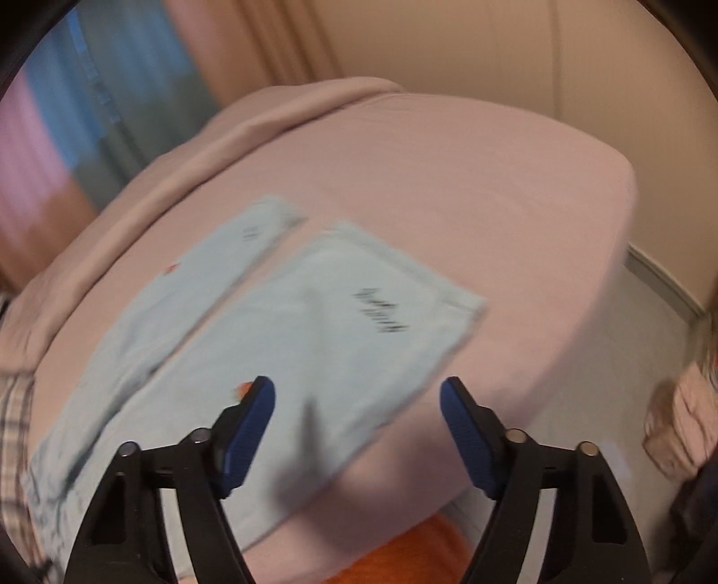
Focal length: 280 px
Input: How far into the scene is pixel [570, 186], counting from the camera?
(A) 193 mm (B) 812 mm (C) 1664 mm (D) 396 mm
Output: A
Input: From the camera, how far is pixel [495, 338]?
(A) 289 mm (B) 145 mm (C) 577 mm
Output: B
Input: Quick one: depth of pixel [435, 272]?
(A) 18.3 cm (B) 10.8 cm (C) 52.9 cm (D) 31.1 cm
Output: A
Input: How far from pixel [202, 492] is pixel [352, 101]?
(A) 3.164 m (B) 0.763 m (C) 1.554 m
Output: B
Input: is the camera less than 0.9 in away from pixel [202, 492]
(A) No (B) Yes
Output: A
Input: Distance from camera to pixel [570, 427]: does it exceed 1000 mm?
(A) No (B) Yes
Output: A
